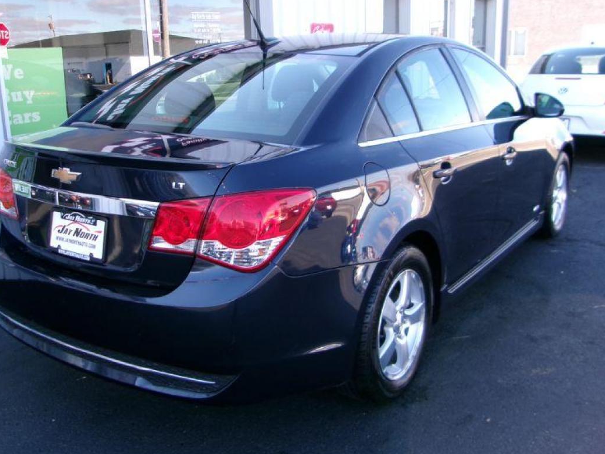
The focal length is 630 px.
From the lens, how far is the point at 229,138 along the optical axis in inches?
102

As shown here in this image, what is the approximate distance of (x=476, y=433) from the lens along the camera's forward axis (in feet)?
9.12

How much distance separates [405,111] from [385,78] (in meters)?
0.21

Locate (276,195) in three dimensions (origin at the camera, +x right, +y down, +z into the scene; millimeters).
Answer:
(-93, -114, 2226)

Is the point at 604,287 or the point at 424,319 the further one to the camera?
the point at 604,287

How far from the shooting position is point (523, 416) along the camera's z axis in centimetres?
290

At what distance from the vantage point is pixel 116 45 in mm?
5859

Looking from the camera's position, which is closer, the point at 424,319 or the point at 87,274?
the point at 87,274

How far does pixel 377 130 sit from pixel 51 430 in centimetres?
199

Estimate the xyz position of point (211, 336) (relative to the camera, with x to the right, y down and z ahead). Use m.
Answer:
(-0.31, 0.38, 2.17)

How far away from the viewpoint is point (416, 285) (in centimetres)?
307

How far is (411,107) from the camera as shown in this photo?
317cm

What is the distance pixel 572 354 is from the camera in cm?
347

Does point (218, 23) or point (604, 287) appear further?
point (218, 23)

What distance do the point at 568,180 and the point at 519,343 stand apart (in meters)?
2.60

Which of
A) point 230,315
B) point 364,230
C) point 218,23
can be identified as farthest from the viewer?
point 218,23

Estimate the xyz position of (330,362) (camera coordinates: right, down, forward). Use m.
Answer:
(0.11, 0.53, 2.49)

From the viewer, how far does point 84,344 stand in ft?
8.01

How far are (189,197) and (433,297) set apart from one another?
160 centimetres

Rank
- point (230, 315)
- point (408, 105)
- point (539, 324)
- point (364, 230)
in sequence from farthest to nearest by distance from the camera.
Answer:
point (539, 324)
point (408, 105)
point (364, 230)
point (230, 315)

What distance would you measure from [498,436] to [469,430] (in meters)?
0.12

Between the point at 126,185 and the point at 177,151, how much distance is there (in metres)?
0.26

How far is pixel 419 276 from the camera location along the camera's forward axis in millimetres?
3055
